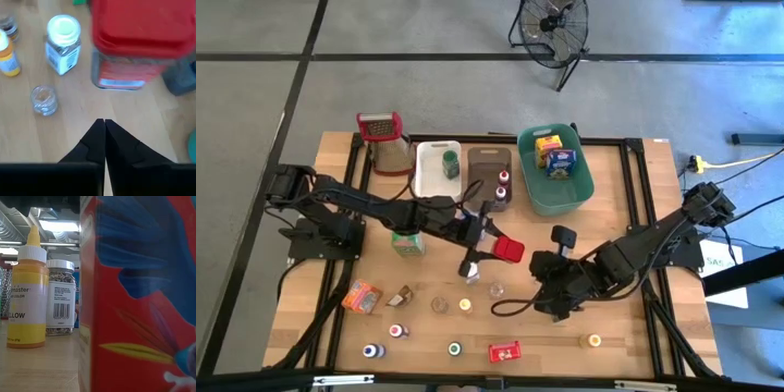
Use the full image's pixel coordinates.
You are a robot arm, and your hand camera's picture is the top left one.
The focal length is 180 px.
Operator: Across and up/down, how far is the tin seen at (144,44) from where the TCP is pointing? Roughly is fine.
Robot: Lining the jaws up with the tin seen at (144,44) requires a translation of 1 centimeter right and 5 centimeters up.
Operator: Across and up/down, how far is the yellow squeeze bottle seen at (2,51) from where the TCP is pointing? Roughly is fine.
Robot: Lining the jaws up with the yellow squeeze bottle seen at (2,51) requires a translation of 13 centimeters left and 3 centimeters up.
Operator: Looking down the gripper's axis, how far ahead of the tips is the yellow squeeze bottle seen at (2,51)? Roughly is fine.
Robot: Counting only the direction the gripper points, the yellow squeeze bottle seen at (2,51) is ahead of the jaw tips by 16 centimeters.
